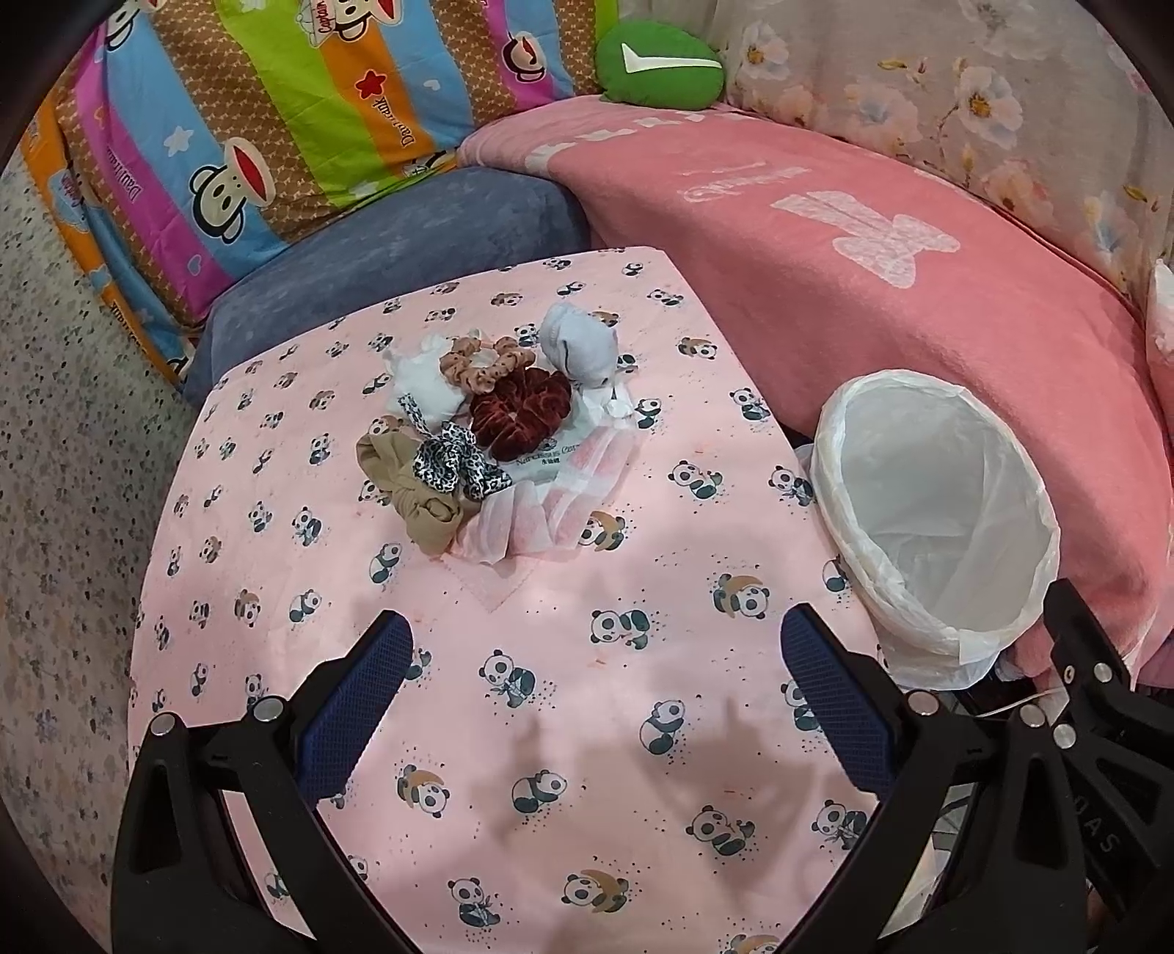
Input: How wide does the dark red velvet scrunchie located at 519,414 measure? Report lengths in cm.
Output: around 7.8 cm
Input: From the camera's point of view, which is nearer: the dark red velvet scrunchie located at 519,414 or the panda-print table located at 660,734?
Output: the panda-print table
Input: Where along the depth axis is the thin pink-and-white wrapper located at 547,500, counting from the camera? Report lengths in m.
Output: around 0.294 m
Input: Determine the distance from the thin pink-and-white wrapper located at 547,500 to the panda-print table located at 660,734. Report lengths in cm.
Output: around 16.2 cm
